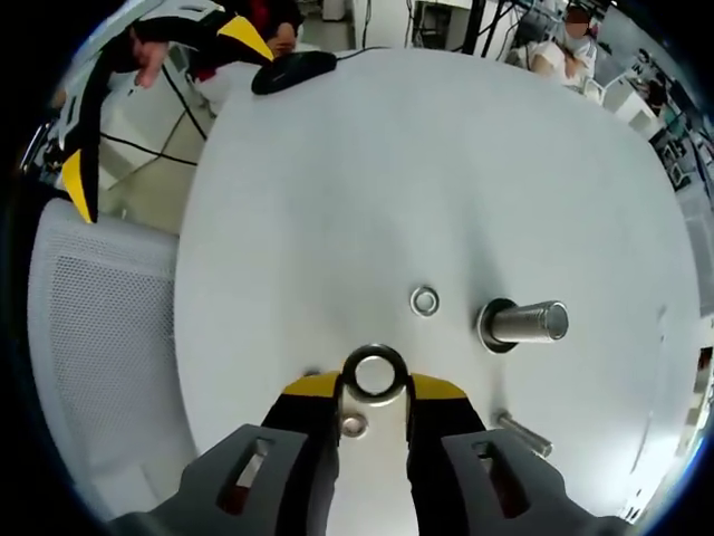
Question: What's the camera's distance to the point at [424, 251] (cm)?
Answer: About 15.7 cm from the camera.

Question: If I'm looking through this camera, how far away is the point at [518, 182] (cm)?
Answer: Its depth is about 16.9 cm.

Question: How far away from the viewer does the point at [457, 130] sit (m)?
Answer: Roughly 0.184 m.

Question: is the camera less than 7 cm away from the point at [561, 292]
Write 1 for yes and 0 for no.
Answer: 0

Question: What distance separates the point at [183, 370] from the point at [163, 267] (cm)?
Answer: 9.8 cm or so.

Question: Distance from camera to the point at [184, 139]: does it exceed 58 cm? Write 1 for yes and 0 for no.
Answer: 1

